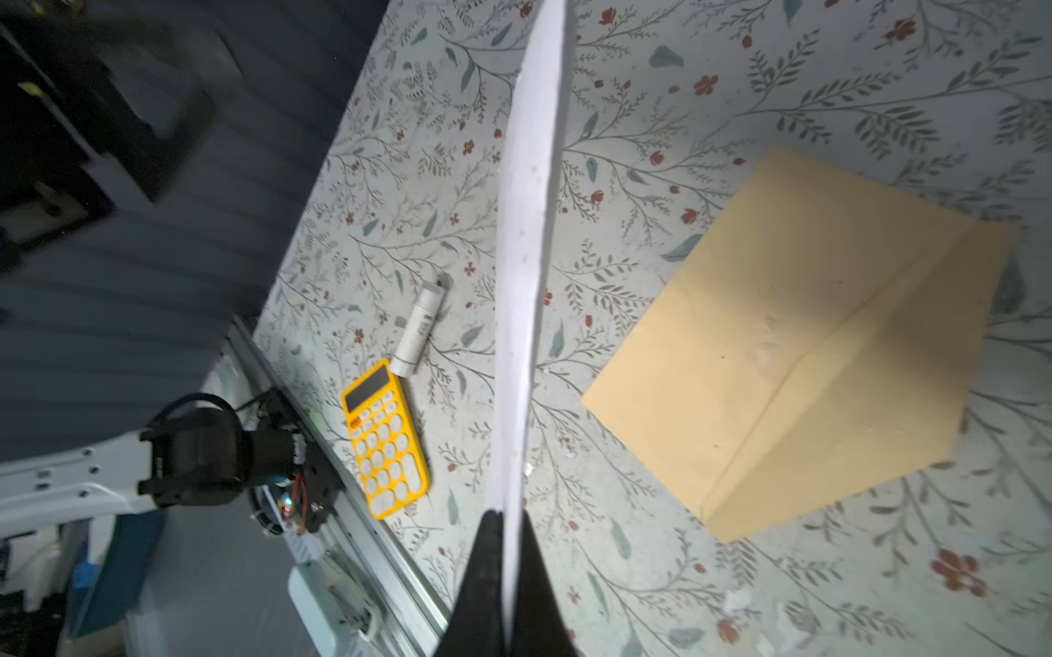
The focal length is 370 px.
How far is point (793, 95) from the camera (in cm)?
25.5
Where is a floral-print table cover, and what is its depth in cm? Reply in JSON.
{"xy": [907, 90], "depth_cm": 22.3}
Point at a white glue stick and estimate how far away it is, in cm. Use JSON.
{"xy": [429, 295], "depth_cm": 37.9}
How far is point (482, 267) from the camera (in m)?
0.374
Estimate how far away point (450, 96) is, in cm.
44.5
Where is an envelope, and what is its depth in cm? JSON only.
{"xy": [779, 388], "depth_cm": 23.0}
